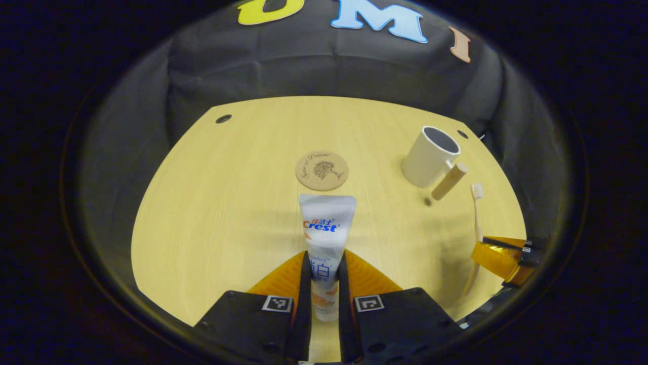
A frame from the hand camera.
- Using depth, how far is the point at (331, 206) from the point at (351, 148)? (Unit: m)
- 0.259 m
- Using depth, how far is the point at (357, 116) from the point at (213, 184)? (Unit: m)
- 0.426 m
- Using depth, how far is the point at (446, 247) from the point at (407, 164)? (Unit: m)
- 0.190 m
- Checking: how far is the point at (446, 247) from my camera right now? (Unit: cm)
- 20.0 cm
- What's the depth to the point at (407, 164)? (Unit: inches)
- 11.0 in
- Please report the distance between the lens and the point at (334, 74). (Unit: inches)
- 20.6 in
